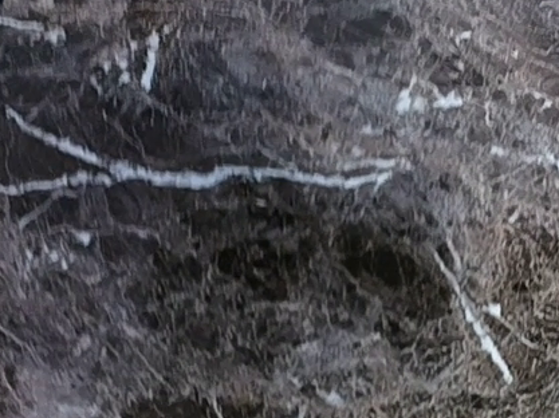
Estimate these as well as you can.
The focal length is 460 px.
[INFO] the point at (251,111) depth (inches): 9.8
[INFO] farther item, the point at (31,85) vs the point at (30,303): point at (31,85)
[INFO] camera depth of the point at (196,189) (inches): 9.2
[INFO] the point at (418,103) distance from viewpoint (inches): 10.1
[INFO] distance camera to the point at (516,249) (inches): 9.3
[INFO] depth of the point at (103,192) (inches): 9.1
